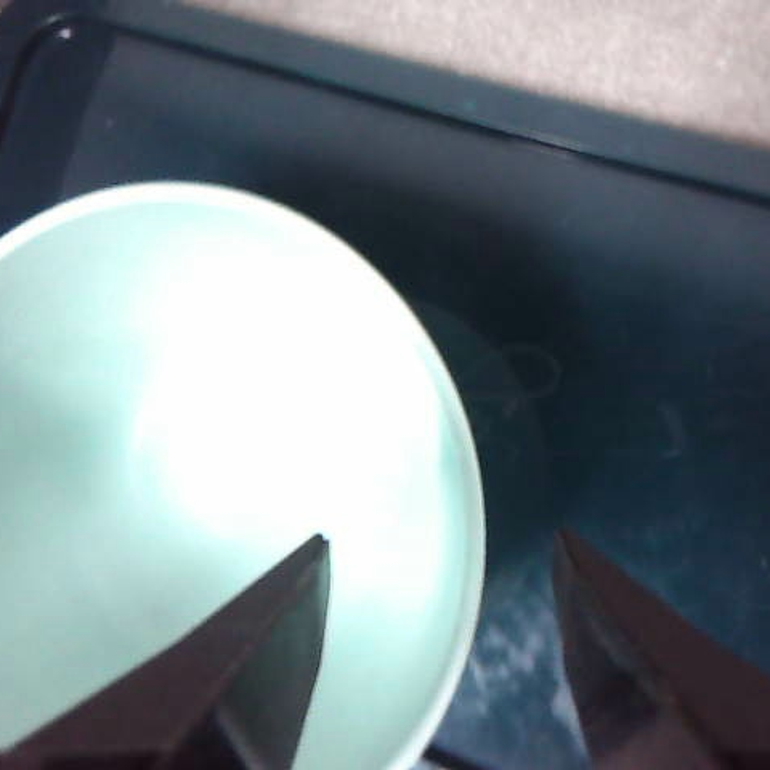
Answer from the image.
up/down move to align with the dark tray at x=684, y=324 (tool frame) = up by 0.025 metres
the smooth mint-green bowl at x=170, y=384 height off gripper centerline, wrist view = up by 0.007 metres
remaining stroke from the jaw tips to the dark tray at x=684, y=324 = 0.053 metres
